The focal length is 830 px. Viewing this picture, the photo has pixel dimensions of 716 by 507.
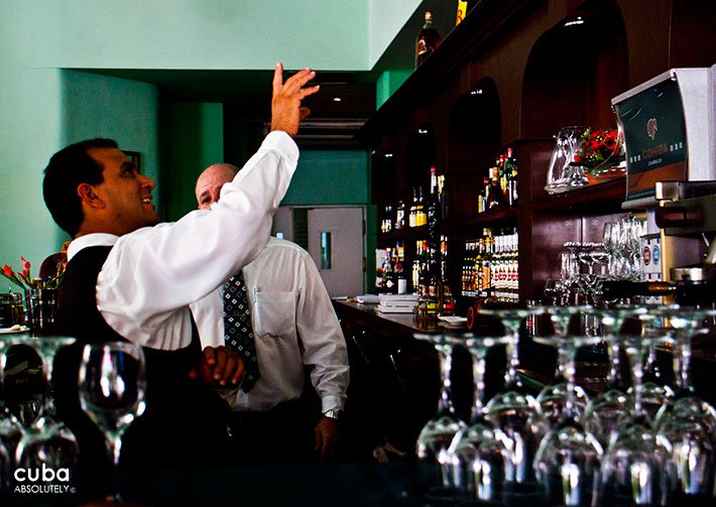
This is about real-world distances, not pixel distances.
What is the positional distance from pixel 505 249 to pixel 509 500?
3.36 m

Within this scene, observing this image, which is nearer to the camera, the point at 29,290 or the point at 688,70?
the point at 688,70

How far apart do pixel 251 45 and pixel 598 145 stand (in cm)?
522

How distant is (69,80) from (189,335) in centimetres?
625

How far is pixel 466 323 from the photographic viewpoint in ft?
12.1

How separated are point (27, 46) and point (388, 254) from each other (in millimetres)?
3808

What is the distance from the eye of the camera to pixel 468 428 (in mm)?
1076

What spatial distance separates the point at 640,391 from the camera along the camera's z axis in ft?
3.53

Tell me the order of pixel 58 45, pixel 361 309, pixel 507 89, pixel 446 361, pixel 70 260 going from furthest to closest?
pixel 58 45 > pixel 361 309 > pixel 507 89 > pixel 70 260 > pixel 446 361

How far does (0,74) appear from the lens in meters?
7.61

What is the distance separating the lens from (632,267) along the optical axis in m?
2.85

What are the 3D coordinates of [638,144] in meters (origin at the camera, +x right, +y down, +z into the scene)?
(0.89, -0.34, 2.61)

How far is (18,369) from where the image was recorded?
10.2ft

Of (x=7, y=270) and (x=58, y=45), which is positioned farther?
(x=58, y=45)

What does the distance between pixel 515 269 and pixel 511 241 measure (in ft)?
0.56

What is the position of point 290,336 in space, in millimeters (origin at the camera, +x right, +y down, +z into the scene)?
(-238, 294, 2939)

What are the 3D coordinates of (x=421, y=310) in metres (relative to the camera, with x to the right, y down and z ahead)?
(0.35, 0.32, 4.54)

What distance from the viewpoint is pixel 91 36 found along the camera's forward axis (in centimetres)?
757

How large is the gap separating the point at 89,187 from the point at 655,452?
1656 mm

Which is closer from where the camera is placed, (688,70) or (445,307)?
(688,70)

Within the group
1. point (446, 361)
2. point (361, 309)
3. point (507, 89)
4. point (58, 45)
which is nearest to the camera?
point (446, 361)

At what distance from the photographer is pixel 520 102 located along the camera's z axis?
12.0 ft

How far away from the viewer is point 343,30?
7.75m
